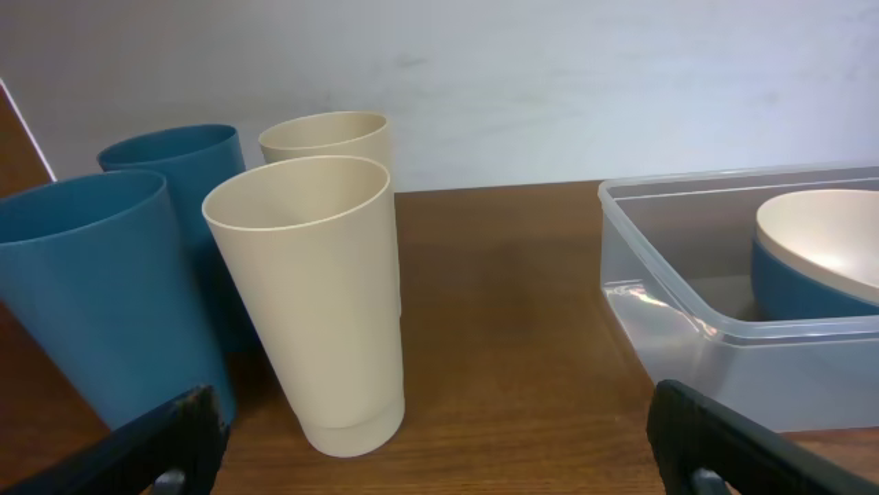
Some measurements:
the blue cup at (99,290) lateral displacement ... 16.2 centimetres to the left
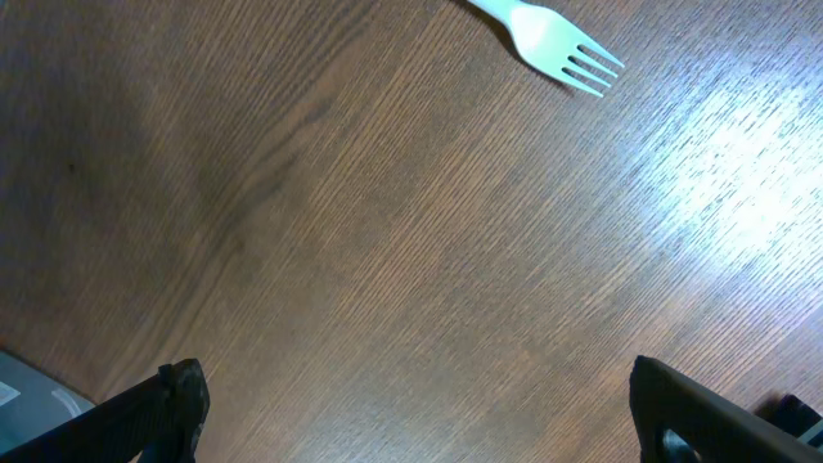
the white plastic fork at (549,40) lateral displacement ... 6.9 centimetres to the right
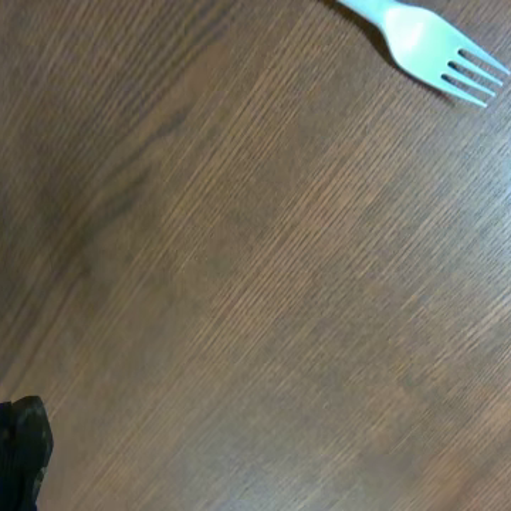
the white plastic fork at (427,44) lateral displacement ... 6.9 centimetres to the right
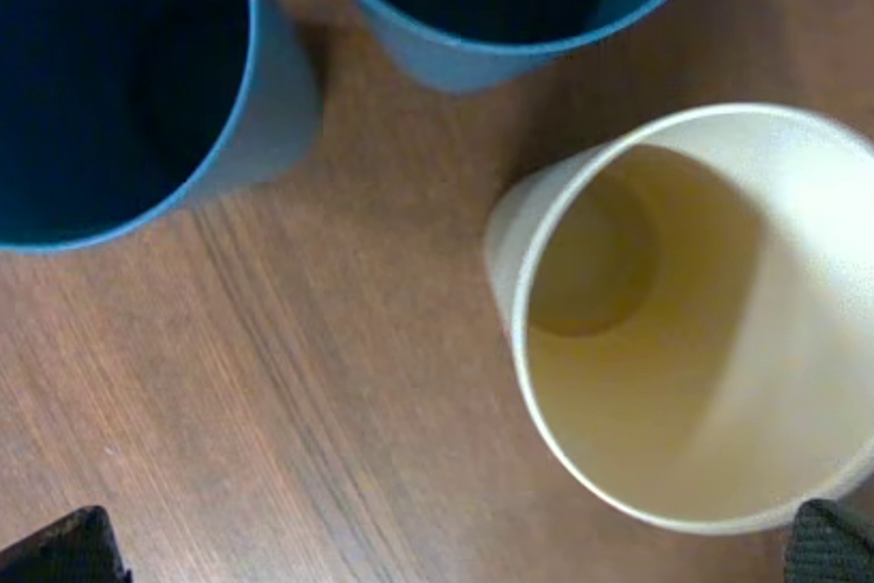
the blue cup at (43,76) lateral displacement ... 12.4 centimetres to the left
